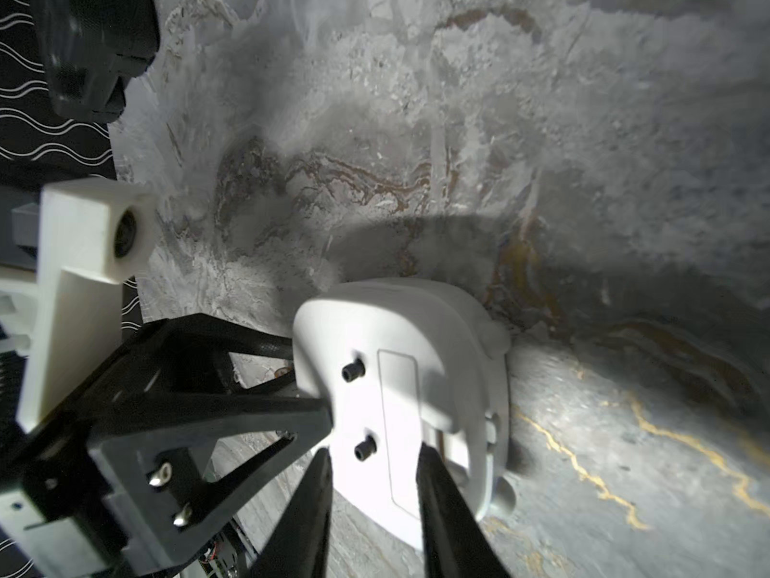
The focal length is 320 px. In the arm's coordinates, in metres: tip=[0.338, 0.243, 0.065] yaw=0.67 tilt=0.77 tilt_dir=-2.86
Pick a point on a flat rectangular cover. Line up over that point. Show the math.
Flat rectangular cover: pixel (397, 400)
Where the gripper would land: (414, 438)
Error right in the picture ≈ -0.007 m
Error up in the picture ≈ 0.011 m
Picture right, in the arm's axes = (cos(yaw), sin(yaw)) = (cos(0.67), sin(0.67)) = (0.784, 0.621)
Picture up, in the arm's axes = (-sin(yaw), cos(yaw)) = (-0.621, 0.784)
Move = error right × picture right + error up × picture up = -0.007 × (0.784, 0.621) + 0.011 × (-0.621, 0.784) = (-0.012, 0.004) m
Goal = tip + move = (0.338, 0.243) + (-0.012, 0.004) = (0.326, 0.247) m
Length of the move = √((-0.012)² + 0.004²) = 0.013 m
Lined up already (within 0.02 m)? 0.013 < 0.02, so yes
